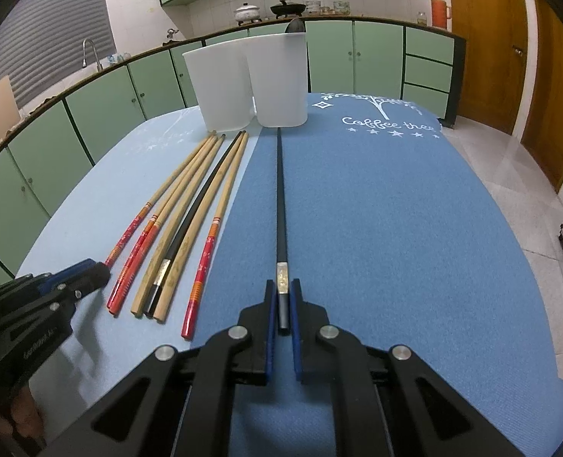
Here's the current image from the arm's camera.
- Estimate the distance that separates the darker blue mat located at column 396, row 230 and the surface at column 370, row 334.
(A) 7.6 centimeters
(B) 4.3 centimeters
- (A)
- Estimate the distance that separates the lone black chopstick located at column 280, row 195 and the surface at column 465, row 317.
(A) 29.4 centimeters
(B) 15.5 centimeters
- (B)
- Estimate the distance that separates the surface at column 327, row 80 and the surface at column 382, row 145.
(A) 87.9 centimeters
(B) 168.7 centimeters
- (B)
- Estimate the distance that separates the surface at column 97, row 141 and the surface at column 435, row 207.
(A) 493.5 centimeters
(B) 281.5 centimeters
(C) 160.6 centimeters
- (C)
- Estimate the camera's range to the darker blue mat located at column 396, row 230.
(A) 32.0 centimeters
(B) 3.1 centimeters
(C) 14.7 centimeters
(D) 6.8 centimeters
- (C)
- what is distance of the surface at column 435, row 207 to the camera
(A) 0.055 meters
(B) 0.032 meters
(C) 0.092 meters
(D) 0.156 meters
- (D)
